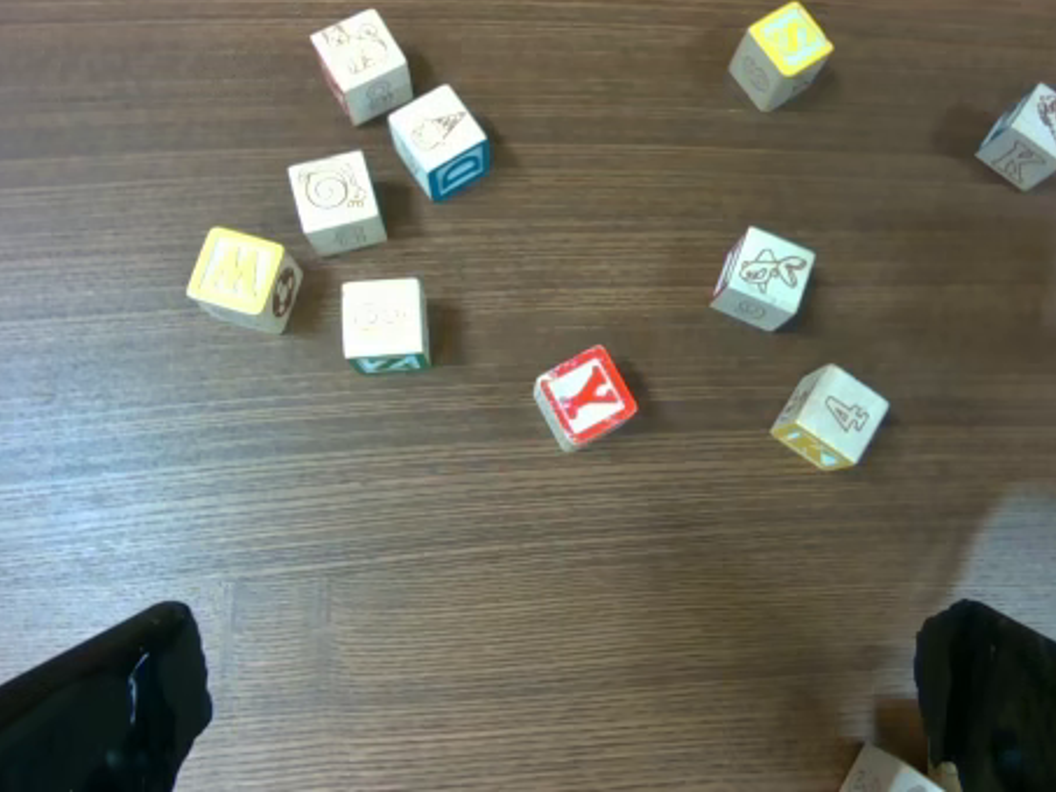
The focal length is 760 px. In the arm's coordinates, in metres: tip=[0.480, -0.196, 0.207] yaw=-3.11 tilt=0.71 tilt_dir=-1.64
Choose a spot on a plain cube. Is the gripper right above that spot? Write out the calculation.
Plain cube: pixel (441, 140)
Spot straight below the gripper: (522, 590)
Gap right in the picture ≈ -0.038 m
Gap up in the picture ≈ 0.178 m
Picture right, in the arm's axes = (cos(yaw), sin(yaw)) = (cos(-3.11), sin(-3.11)) = (-1.000, -0.032)
Picture up, in the arm's axes = (-sin(yaw), cos(yaw)) = (0.032, -1.000)
Move = gap right × picture right + gap up × picture up = -0.038 × (-1.000, -0.032) + 0.178 × (0.032, -1.000) = (0.044, -0.177) m
Target = tip + move = (0.480, -0.196) + (0.044, -0.177) = (0.524, -0.373) m
Distance to move = √(0.044² + (-0.177)²) = 0.182 m
Lined up (within 0.02 m)? 0.182 ≥ 0.02, so no
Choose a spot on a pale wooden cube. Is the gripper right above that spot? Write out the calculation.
Pale wooden cube: pixel (1036, 136)
Spot straight below the gripper: (522, 590)
Gap right in the picture ≈ 0.224 m
Gap up in the picture ≈ 0.199 m
Picture right, in the arm's axes = (cos(yaw), sin(yaw)) = (cos(-3.11), sin(-3.11)) = (-1.000, -0.032)
Picture up, in the arm's axes = (-sin(yaw), cos(yaw)) = (0.032, -1.000)
Move = gap right × picture right + gap up × picture up = 0.224 × (-1.000, -0.032) + 0.199 × (0.032, -1.000) = (-0.218, -0.206) m
Target = tip + move = (0.480, -0.196) + (-0.218, -0.206) = (0.262, -0.402) m
Distance to move = √((-0.218)² + (-0.206)²) = 0.300 m
Lined up (within 0.02 m)? 0.300 ≥ 0.02, so no
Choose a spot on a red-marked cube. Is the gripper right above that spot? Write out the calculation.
Red-marked cube: pixel (581, 392)
Spot straight below the gripper: (522, 590)
Gap right in the picture ≈ 0.019 m
Gap up in the picture ≈ 0.074 m
Picture right, in the arm's axes = (cos(yaw), sin(yaw)) = (cos(-3.11), sin(-3.11)) = (-1.000, -0.032)
Picture up, in the arm's axes = (-sin(yaw), cos(yaw)) = (0.032, -1.000)
Move = gap right × picture right + gap up × picture up = 0.019 × (-1.000, -0.032) + 0.074 × (0.032, -1.000) = (-0.017, -0.075) m
Target = tip + move = (0.480, -0.196) + (-0.017, -0.075) = (0.463, -0.271) m
Distance to move = √((-0.017)² + (-0.075)²) = 0.077 m
Lined up (within 0.02 m)? 0.077 ≥ 0.02, so no
